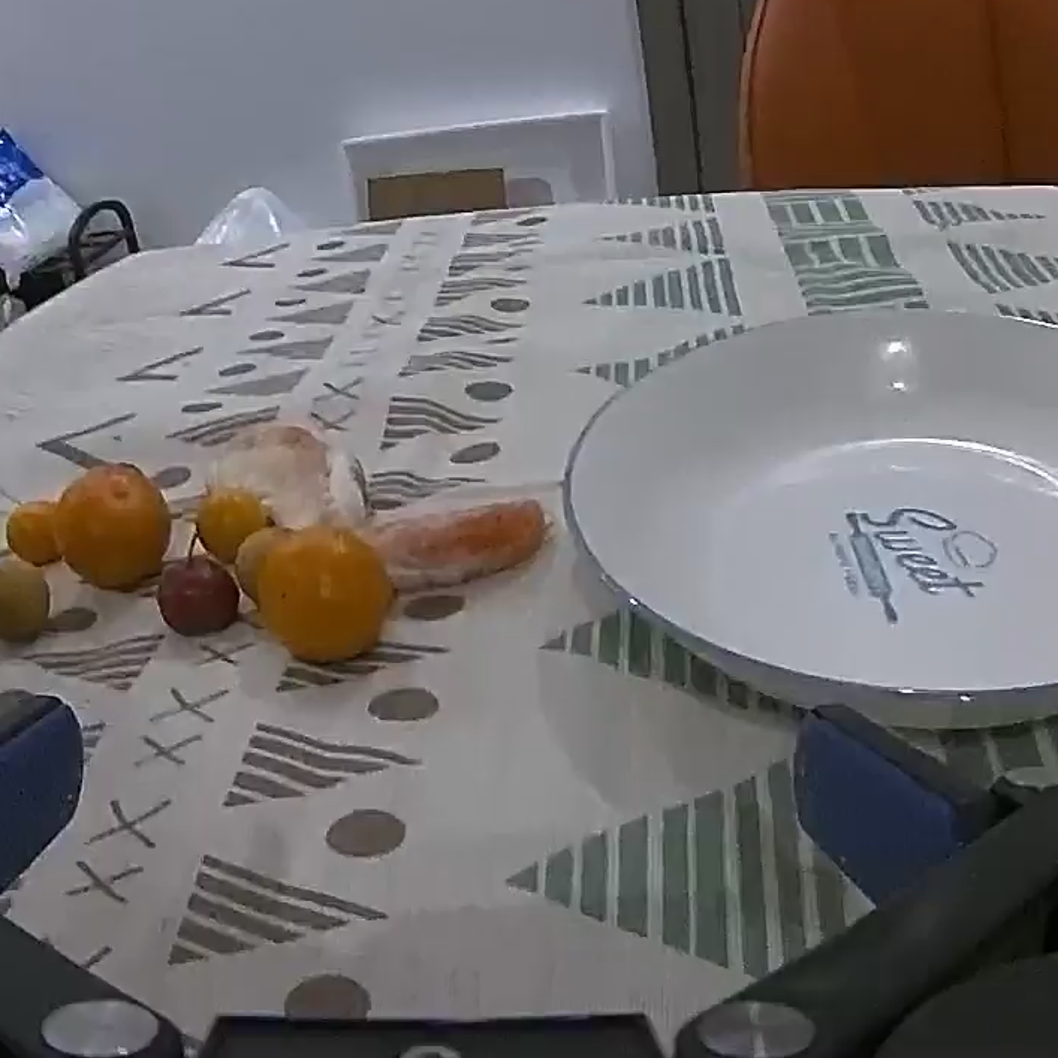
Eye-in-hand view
Does the white plate located at 912,517 have to move left or right to be centred horizontally in the picture?
Answer: left
Quick one: the orange located at 322,578 narrower than 9 centimeters?
Answer: Yep.
Seen from the wrist camera, is moving the orange located at 322,578 toward the white plate located at 912,517 a move to the right or to the left?
Answer: right
